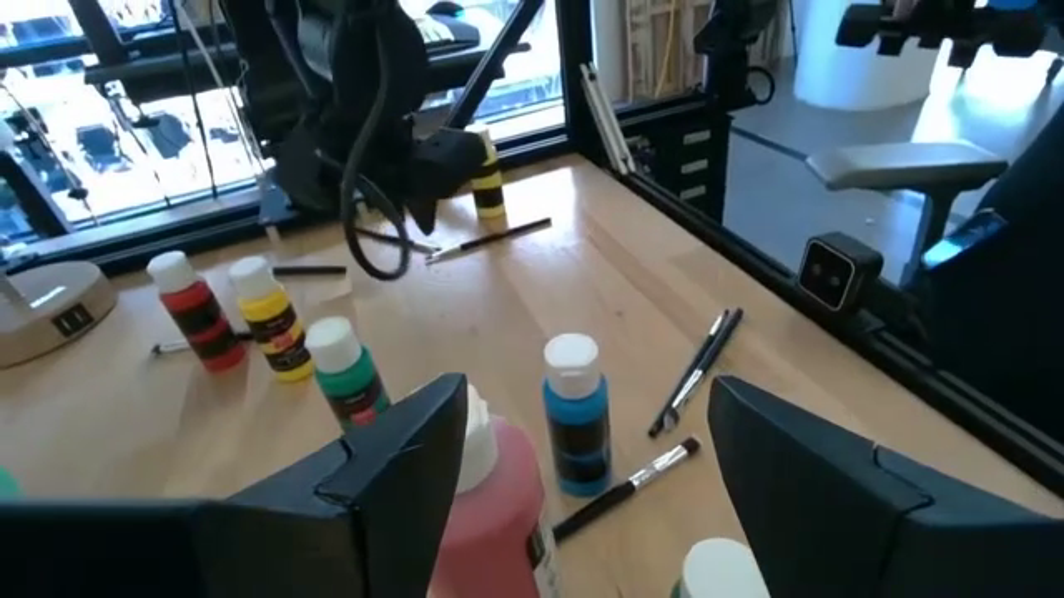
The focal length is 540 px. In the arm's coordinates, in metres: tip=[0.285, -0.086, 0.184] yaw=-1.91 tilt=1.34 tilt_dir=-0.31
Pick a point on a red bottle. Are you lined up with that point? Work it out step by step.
Red bottle: pixel (497, 489)
Spot straight below the gripper: below the picture
Error right in the picture ≈ -0.028 m
Error up in the picture ≈ 0.021 m
Picture right, in the arm's axes = (cos(yaw), sin(yaw)) = (cos(-1.91), sin(-1.91)) = (-0.333, -0.943)
Picture up, in the arm's axes = (-sin(yaw), cos(yaw)) = (0.943, -0.333)
Move = error right · picture right + error up · picture up = -0.028 · (-0.333, -0.943) + 0.021 · (0.943, -0.333) = (0.029, 0.019) m
New position = tip + move = (0.285, -0.086) + (0.029, 0.019) = (0.314, -0.067) m
Distance to move = √(0.029² + 0.019²) = 0.035 m
Lined up (within 0.02 m)? 0.035 ≥ 0.02, so no
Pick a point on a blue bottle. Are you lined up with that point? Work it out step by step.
Blue bottle: pixel (576, 414)
Spot straight below the gripper: below the picture
Error right in the picture ≈ -0.004 m
Error up in the picture ≈ 0.116 m
Picture right, in the arm's axes = (cos(yaw), sin(yaw)) = (cos(-1.91), sin(-1.91)) = (-0.333, -0.943)
Picture up, in the arm's axes = (-sin(yaw), cos(yaw)) = (0.943, -0.333)
Move = error right · picture right + error up · picture up = -0.004 · (-0.333, -0.943) + 0.116 · (0.943, -0.333) = (0.111, -0.035) m
New position = tip + move = (0.285, -0.086) + (0.111, -0.035) = (0.396, -0.121) m
Distance to move = √(0.111² + (-0.035)²) = 0.116 m
Lined up (within 0.02 m)? 0.116 ≥ 0.02, so no
